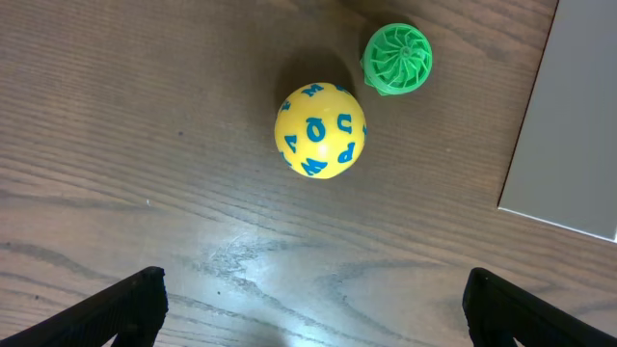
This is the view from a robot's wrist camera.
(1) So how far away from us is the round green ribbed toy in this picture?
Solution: About 22.7 cm.
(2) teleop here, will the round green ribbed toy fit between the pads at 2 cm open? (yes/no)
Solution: No.
